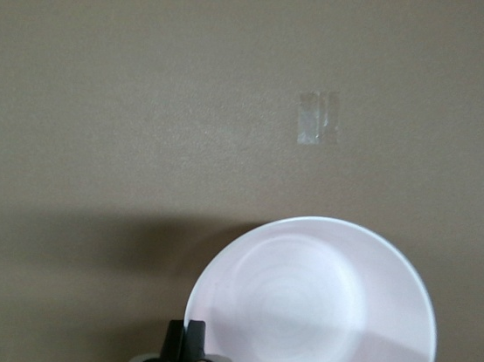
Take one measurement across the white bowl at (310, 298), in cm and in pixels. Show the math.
Physical span ≈ 11.3 cm
Opposite edges: (207, 268), (435, 349)
Span in pixels = sqrt((435 - 207)^2 + (349 - 268)^2) = 242 px
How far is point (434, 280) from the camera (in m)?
0.20
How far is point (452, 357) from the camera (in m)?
0.20
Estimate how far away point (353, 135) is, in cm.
18.7
